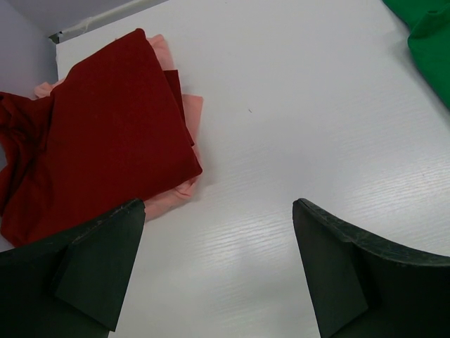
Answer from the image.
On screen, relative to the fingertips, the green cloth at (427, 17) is higher.
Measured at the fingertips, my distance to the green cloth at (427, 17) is 34.4 centimeters.
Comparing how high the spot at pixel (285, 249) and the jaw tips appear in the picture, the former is lower.
